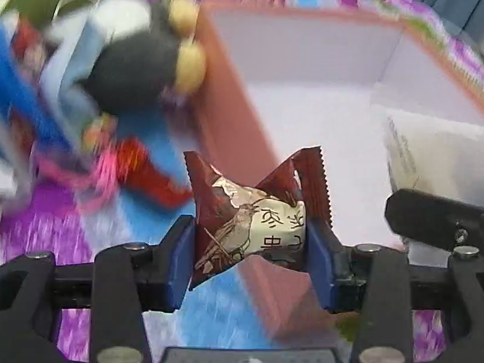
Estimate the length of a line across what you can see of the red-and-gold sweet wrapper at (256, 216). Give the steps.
Physical size ~ 4.6 cm
Endpoints: (197, 219), (330, 213)
Size in the image = sqrt((330 - 197)**2 + (219 - 213)**2) = 133 px
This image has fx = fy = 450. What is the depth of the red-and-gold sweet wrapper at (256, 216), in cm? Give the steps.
Depth = focal length * physical size / size in the image = 450 * 4.6 / 133 = 15.6 cm
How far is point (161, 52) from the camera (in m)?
0.422
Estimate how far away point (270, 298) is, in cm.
32.7
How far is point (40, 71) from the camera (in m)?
0.375
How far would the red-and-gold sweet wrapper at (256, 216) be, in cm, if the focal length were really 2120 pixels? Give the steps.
Depth = focal length * physical size / size in the image = 2120 * 4.6 / 133 = 73.3 cm
